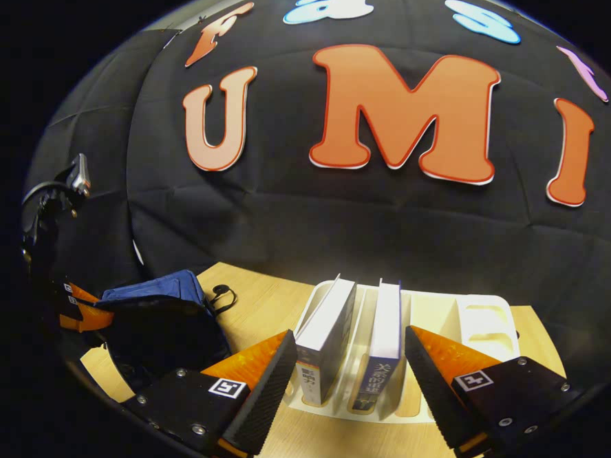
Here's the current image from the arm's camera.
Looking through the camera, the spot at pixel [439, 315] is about 306 mm away.
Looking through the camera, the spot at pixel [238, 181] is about 523 mm away.
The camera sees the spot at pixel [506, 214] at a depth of 304 mm.
